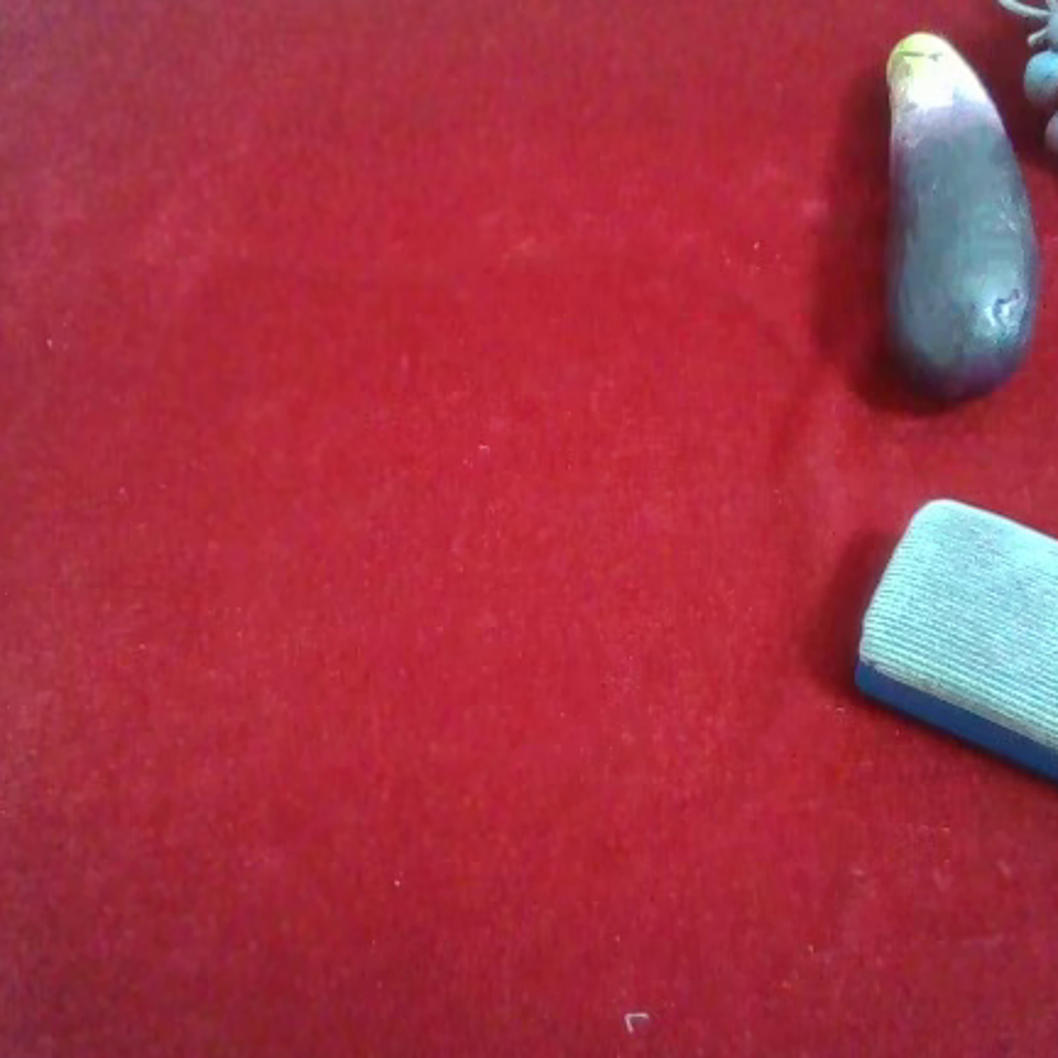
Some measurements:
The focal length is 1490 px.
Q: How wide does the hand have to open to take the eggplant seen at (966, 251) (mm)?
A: 40 millimetres
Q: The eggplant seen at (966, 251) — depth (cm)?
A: 43.4 centimetres
